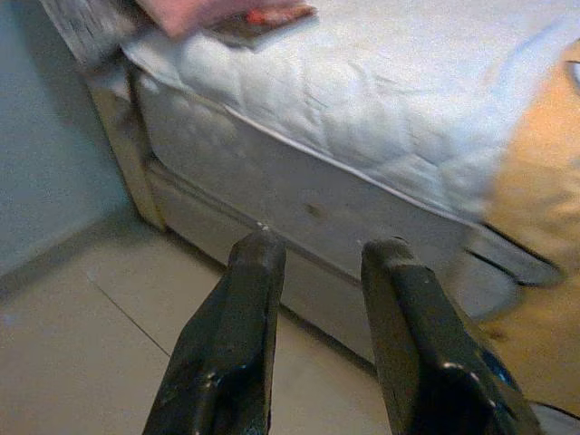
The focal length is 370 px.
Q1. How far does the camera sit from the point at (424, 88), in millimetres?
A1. 504 millimetres.

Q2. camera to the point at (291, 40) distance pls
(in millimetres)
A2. 660 millimetres.

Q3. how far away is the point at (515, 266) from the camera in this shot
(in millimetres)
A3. 424 millimetres.

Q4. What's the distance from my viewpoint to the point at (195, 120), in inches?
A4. 28.6 inches.

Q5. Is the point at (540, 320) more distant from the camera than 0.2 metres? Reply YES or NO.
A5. YES.

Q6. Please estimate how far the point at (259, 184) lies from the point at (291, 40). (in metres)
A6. 0.265 metres.

